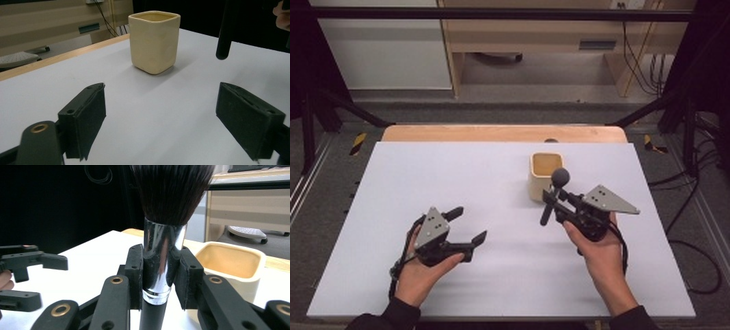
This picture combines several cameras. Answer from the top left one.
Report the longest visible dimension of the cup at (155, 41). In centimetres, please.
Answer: 13.8 centimetres
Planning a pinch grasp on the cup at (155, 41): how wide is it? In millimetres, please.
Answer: 96 millimetres
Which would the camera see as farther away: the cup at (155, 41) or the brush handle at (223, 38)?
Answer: the cup
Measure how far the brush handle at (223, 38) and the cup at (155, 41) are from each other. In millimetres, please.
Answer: 112 millimetres
